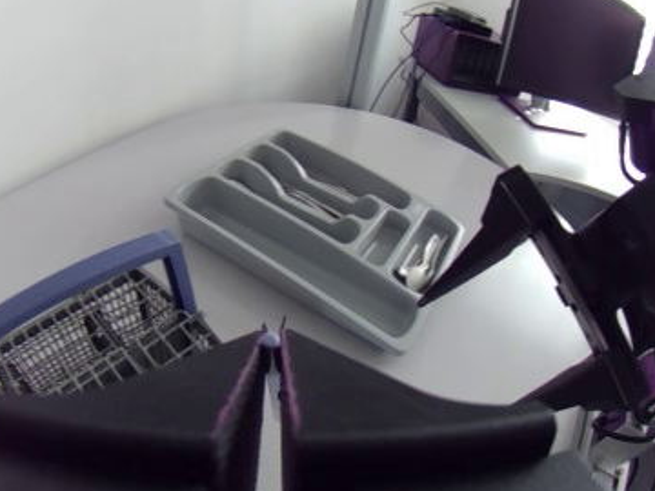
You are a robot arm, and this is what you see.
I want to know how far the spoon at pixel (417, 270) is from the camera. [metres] 0.555
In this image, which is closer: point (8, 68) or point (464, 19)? point (8, 68)
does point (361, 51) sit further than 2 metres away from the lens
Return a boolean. false
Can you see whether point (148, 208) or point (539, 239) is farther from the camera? point (148, 208)
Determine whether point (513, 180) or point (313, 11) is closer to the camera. point (513, 180)
